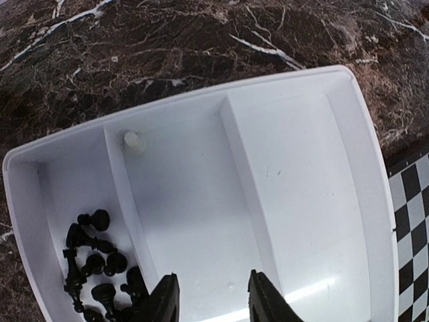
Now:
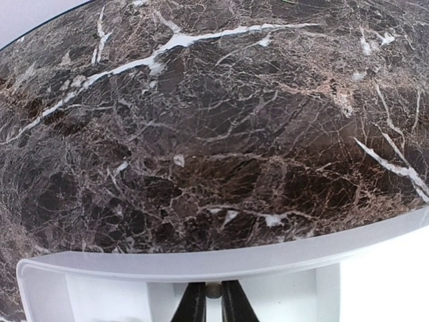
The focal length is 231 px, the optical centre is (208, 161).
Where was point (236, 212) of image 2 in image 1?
[152, 80]
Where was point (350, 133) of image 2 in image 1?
[225, 31]
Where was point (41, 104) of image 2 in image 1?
[12, 51]
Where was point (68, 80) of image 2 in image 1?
[34, 31]
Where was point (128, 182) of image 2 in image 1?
[81, 78]
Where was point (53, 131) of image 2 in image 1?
[24, 65]
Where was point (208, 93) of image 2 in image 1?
[131, 22]
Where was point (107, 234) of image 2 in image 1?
[66, 116]
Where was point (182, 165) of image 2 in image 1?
[116, 61]
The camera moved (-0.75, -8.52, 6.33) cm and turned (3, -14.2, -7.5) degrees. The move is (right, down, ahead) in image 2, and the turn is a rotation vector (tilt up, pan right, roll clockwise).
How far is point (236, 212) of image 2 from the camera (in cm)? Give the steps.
Match in image 1: (152, 80)
Lens distortion: too large to triangulate
Estimated depth ≈ 11.9 cm
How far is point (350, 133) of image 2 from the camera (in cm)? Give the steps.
Match in image 1: (225, 31)
Lens distortion: too large to triangulate
Estimated depth ≈ 11.8 cm
